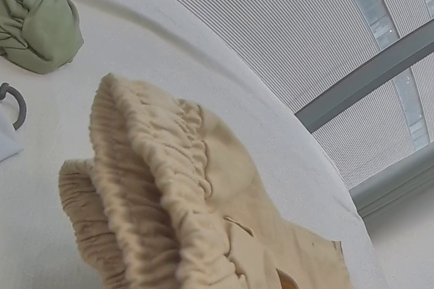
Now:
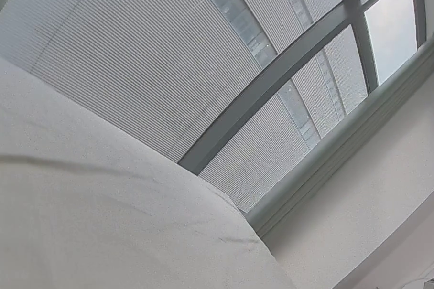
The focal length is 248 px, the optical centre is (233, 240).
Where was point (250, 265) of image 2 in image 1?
[356, 238]
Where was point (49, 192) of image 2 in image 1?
[175, 62]
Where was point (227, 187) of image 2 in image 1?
[335, 157]
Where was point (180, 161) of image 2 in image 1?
[295, 115]
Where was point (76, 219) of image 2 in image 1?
[201, 97]
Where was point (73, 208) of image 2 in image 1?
[199, 88]
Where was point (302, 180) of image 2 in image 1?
[415, 171]
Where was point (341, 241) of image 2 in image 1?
out of view
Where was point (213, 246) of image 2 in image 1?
[327, 200]
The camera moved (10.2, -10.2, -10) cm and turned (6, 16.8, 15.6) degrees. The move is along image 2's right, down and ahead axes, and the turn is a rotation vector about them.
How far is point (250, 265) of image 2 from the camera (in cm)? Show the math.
Match in image 1: (356, 238)
Lens distortion: too large to triangulate
Depth ≈ 98.8 cm
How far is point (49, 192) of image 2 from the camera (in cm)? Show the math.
Match in image 1: (175, 62)
Lens distortion: too large to triangulate
Depth ≈ 39.8 cm
